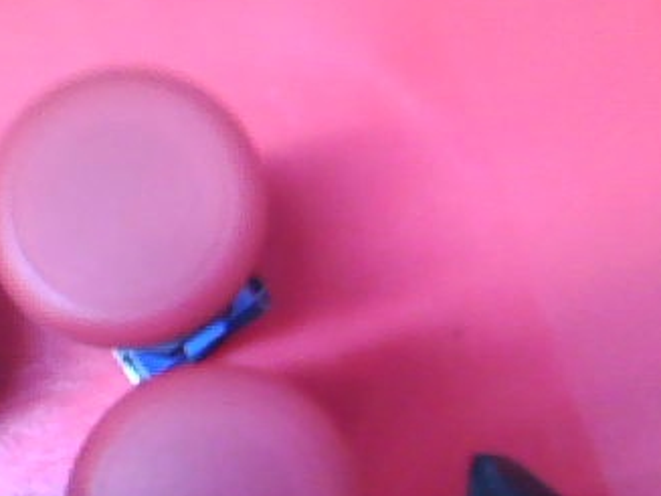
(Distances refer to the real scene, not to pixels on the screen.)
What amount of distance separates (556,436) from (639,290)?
3.5cm

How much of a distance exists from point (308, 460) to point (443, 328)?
0.087m

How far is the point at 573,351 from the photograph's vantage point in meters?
0.211

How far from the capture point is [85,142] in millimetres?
132

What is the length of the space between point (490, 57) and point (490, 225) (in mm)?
37

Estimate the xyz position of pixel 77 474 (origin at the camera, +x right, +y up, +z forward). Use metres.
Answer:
(-0.033, -0.029, 0.126)

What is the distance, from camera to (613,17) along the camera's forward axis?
0.228 m

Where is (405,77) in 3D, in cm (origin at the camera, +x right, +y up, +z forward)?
(1.6, 3.7, 22.1)

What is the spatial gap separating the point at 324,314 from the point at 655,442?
0.228 ft

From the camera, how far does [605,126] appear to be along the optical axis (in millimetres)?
222

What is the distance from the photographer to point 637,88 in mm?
225

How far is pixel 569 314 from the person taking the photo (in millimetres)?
212

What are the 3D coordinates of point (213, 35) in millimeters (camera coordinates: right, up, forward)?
(-26, 47, 219)

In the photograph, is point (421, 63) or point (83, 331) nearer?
point (83, 331)

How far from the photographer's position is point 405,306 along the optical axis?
210mm

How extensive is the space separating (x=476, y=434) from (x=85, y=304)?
10.2 centimetres

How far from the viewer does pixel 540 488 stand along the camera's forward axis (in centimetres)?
10.7

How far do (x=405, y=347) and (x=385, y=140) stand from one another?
0.146 ft

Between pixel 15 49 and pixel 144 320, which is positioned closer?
pixel 144 320

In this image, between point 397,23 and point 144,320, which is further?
point 397,23

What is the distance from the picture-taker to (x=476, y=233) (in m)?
0.214
